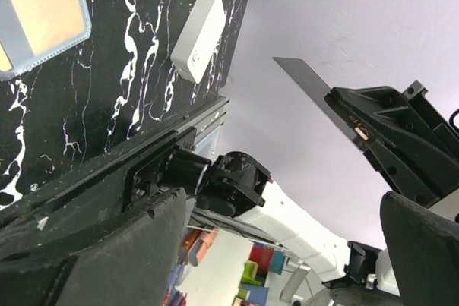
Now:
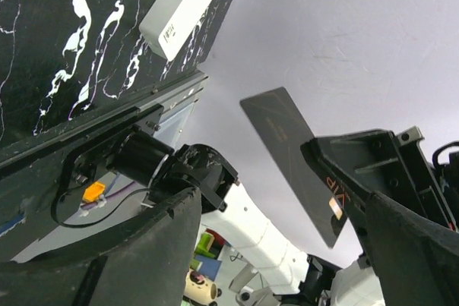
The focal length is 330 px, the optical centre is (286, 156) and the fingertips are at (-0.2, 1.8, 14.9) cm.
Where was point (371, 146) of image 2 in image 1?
[384, 103]
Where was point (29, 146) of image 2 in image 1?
[99, 166]
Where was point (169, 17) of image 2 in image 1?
[193, 45]
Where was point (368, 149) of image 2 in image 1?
[381, 105]
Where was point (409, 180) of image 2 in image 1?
[422, 122]
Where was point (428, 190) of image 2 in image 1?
[441, 125]
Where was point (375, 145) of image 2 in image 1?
[386, 101]
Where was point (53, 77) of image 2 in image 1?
[115, 102]
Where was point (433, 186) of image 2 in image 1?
[445, 123]
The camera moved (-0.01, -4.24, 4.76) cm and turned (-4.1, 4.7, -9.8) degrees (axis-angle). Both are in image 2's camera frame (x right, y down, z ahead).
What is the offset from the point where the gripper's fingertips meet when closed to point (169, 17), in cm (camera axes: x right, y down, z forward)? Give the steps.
Match in image 1: (193, 45)
Lens distortion: small
With the camera's turn undone = (193, 45) rotated by (4.1, -4.7, 9.8) degrees = (184, -3)
Shift in y = -3 - 17 = -20 px
Pixels from centre = -3 - 156 = -159 px
Depth = (focal length · move down - pixels from centre · move ahead) / shift = (330 · (-4.24) - (-159) · 4.76) / (-20) = (-1399.2 - (-756.84)) / (-20) = -642.36 / (-20) = 32.1 cm
Right of the camera ≈ -11.5 cm
Down from the camera ≈ -13.7 cm
Offset = (right, down, depth) - fingertips = (-11.5, -13.7, 32.1) - (-0.2, 1.8, 14.9) = (-11.3, -15.5, 17.2) cm
Would the fingertips close on that exact spot? no
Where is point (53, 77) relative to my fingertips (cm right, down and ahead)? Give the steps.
Match in image 1: (115, 102)
Lens distortion: small
With the camera's turn undone = (115, 102) rotated by (4.1, -4.7, 9.8) degrees = (90, 42)
Shift in x = 90 - 53 = 37 px
Pixels from centre = 90 - 286 = -196 px
Depth = (focal length · move right - pixels from centre · move ahead) / shift = (330 · (-0.01) - (-196) · 4.76) / 37 = (-3.3 - (-932.96)) / 37 = 929.66 / 37 = 25.1 cm
Right of the camera ≈ -18.0 cm
Down from the camera ≈ -6.1 cm
Offset = (right, down, depth) - fingertips = (-18.0, -6.1, 25.1) - (-0.2, 1.8, 14.9) = (-17.8, -7.9, 10.2) cm
Would the fingertips close on that exact spot? no
